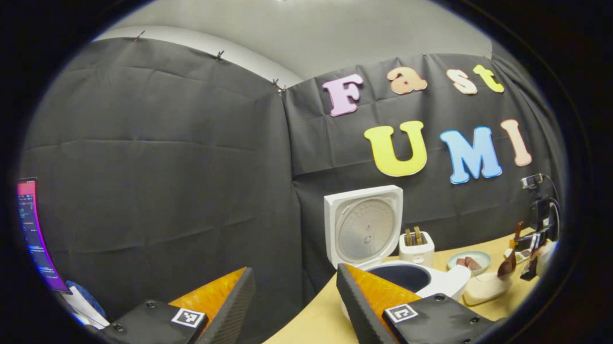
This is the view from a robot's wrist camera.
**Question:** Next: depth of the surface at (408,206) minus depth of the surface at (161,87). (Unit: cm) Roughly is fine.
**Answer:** About 35 cm.

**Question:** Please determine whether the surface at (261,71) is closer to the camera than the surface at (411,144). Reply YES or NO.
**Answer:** NO

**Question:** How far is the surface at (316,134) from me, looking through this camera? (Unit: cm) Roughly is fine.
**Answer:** Roughly 128 cm.

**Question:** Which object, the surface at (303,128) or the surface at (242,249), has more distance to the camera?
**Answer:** The surface at (303,128) is the farther one.

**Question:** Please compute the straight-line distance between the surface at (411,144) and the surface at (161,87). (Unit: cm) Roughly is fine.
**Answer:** Roughly 132 cm.

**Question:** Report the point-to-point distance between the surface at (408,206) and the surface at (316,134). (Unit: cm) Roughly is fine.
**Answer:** Best guess: 81 cm.

